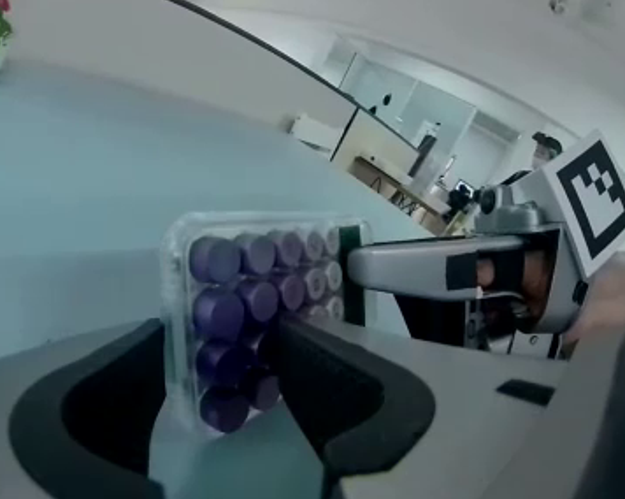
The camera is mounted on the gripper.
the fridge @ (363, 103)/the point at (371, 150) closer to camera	Not in view.
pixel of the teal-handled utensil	Not in this picture.
